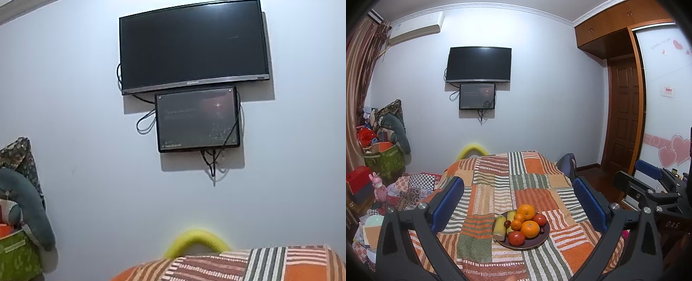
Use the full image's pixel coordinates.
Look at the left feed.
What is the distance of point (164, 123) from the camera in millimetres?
1538

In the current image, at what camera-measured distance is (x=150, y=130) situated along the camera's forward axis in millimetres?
1641

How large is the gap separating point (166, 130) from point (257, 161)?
465 millimetres

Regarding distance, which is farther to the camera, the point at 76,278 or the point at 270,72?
the point at 76,278

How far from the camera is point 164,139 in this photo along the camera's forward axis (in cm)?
153.7

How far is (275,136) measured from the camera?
1.485 metres

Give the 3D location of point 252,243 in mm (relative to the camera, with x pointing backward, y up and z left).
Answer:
(-1496, -505, -396)

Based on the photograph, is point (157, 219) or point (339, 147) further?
point (157, 219)

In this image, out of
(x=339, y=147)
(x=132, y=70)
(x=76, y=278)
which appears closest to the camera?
(x=339, y=147)

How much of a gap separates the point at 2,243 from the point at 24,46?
1.227m

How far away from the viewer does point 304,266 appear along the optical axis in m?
0.757

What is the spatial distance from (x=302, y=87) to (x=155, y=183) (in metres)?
0.882

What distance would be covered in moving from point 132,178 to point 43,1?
1.330 m

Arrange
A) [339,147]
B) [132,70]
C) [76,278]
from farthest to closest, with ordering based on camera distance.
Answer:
[76,278], [132,70], [339,147]

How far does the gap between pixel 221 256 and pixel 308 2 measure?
1.349m

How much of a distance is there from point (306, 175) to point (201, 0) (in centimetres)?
105.7

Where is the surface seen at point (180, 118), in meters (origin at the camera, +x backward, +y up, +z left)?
(-1.520, 0.104, -0.036)

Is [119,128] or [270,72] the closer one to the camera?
[270,72]

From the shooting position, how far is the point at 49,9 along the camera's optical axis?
1843mm

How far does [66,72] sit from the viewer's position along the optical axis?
1.781 metres

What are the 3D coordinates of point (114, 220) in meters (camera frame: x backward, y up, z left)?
(-1.682, -0.429, 0.325)

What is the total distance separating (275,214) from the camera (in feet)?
4.831

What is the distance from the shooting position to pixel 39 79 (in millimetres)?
1831
